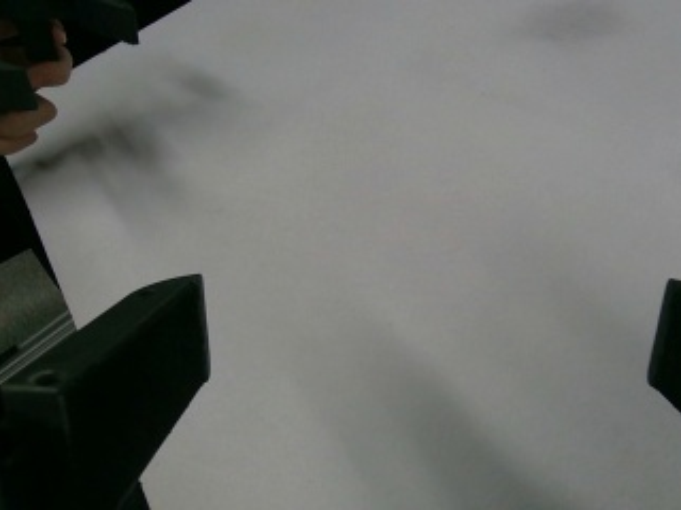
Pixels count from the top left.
Q1. What distance is the spot at (147, 137) from the camera at? Give it in cm.
A1. 37.4 centimeters.

Q2. depth from camera for the spot at (343, 79)
Give it in cm.
A2. 32.9 centimeters.

Q3. From the camera, how far is the spot at (169, 209)? Give it in cm.
A3. 30.4 centimeters.

Q4. From the viewpoint of this shot, is the spot at (335, 228) under 50 centimeters away? (Y/N)
A4. Y.

Q5. How far does the spot at (588, 122) sit from the spot at (343, 79)? Give it in cm.
A5. 17.1 centimeters.

Q6. From the spot at (169, 209), how far is the spot at (147, 137)? Give it in cm.
A6. 10.3 centimeters.

